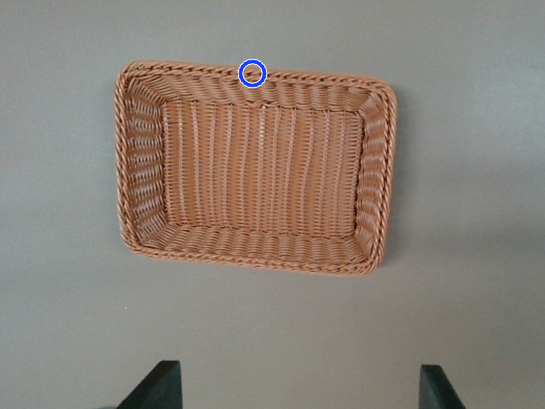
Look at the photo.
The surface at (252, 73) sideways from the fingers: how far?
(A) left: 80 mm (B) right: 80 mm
A
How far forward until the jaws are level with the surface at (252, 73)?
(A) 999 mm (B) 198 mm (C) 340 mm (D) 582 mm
C
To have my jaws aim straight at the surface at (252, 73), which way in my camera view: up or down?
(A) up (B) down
A
